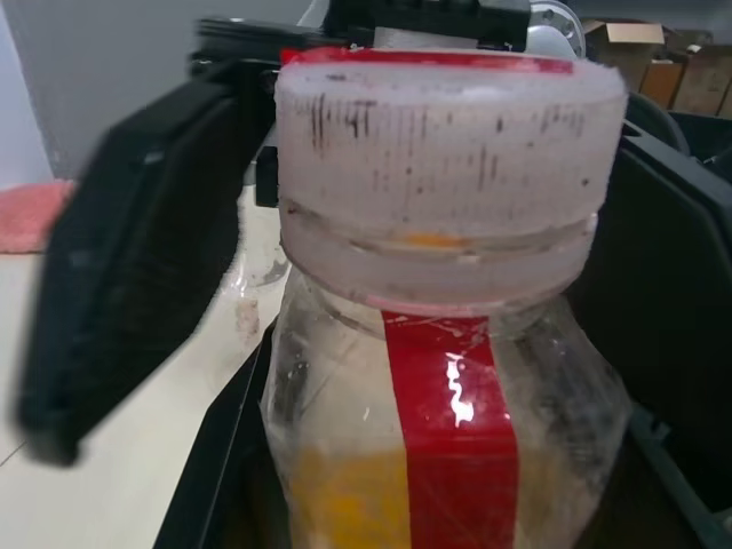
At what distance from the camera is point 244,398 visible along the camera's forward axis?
0.066 metres

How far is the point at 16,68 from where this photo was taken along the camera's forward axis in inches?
26.50

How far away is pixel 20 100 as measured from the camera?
685 mm

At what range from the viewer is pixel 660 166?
0.063m

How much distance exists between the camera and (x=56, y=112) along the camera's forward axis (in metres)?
0.708

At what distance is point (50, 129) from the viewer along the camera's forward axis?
28.52 inches

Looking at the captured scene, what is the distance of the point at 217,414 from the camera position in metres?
0.065

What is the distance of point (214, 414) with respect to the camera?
6.5 centimetres

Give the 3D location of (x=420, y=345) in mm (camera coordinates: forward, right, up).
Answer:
(60, 7, -9)

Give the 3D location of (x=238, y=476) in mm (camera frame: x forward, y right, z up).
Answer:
(59, -17, -26)

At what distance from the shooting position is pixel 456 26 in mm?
98

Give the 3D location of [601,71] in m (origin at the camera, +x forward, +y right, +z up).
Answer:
(0.057, 0.030, 0.027)
